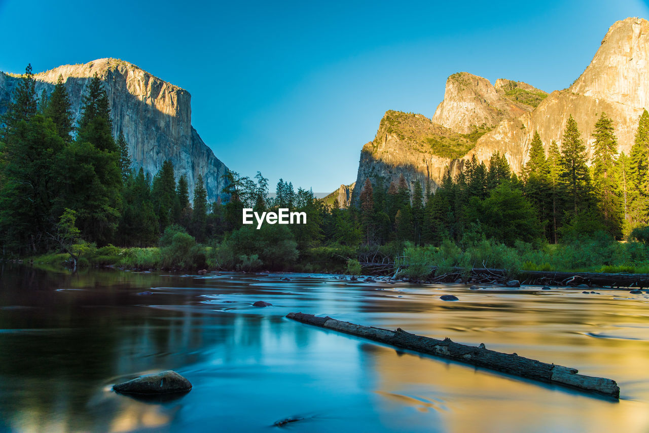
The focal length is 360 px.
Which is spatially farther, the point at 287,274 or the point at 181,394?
the point at 287,274

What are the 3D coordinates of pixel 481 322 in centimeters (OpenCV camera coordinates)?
(435, 294, 1009)

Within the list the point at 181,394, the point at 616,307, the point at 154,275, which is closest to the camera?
the point at 181,394

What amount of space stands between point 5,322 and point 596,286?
27.9 metres

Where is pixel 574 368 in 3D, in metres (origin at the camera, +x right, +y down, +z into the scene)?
(3.70, 2.25, 5.40)

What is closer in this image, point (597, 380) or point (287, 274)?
point (597, 380)

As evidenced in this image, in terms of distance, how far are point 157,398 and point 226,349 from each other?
2649 millimetres

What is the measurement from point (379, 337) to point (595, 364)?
3.64 meters

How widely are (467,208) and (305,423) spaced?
56927mm

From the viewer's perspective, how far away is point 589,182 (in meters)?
60.7

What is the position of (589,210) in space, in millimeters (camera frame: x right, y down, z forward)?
(41421, -910, 56938)

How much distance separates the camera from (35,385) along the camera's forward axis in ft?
14.3

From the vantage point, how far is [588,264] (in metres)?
25.7

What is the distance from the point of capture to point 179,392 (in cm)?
439

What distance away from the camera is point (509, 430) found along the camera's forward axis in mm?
3441

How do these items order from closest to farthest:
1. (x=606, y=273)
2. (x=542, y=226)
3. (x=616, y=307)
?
(x=616, y=307)
(x=606, y=273)
(x=542, y=226)

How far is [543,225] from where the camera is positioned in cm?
5981

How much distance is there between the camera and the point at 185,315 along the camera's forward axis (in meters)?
10.4

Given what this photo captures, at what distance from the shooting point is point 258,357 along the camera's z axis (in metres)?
6.30

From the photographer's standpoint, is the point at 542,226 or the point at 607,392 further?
the point at 542,226

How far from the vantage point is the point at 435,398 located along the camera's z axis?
14.1 feet

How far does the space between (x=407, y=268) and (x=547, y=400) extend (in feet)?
80.0

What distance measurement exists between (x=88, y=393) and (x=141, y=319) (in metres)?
5.66
